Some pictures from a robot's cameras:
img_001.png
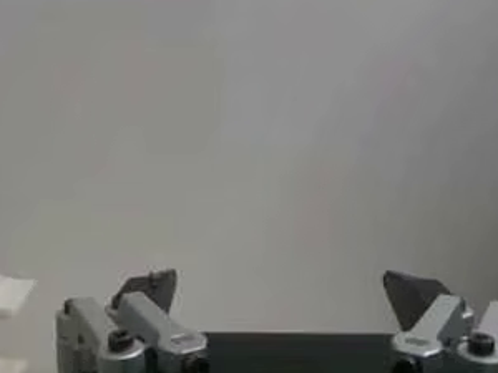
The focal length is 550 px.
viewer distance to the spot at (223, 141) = 70 cm
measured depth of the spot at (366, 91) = 72 cm
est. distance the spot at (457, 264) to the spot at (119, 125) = 49 cm
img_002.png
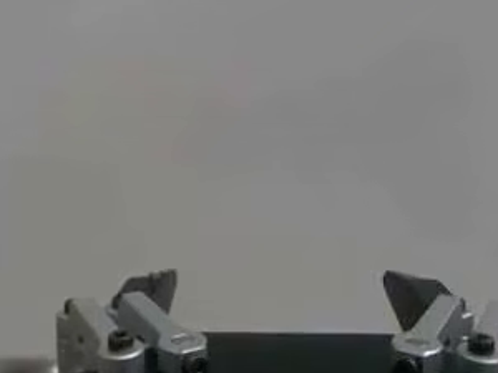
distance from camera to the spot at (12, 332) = 66 cm
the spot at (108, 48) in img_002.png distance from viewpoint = 66 cm
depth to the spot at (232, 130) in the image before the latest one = 70 cm
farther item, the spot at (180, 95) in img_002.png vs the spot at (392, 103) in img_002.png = The spot at (180, 95) in img_002.png
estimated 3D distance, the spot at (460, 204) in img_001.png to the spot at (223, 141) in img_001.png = 34 cm
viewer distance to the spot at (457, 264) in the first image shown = 75 cm
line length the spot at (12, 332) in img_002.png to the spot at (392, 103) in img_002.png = 51 cm
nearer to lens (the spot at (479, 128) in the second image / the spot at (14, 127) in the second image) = The spot at (479, 128) in the second image
